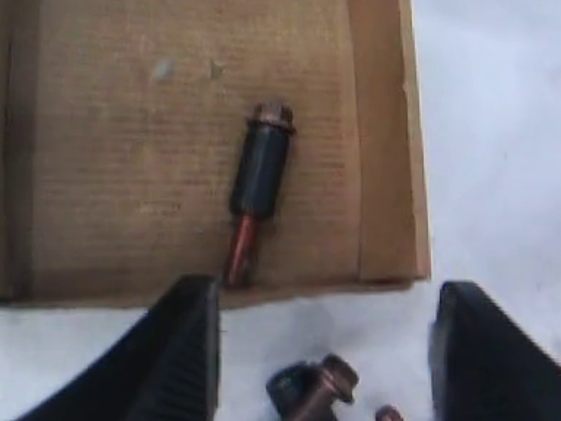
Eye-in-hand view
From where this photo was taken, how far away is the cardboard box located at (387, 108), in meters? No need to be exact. Close to 0.28 m.
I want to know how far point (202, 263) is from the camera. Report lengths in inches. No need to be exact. Roughly 11 in.
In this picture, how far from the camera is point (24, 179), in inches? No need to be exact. 10 in or so.
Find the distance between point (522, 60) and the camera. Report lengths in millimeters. Approximately 340 mm.
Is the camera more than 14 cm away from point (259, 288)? yes
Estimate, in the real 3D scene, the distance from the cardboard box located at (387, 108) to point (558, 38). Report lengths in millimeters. They're about 124 mm apart.
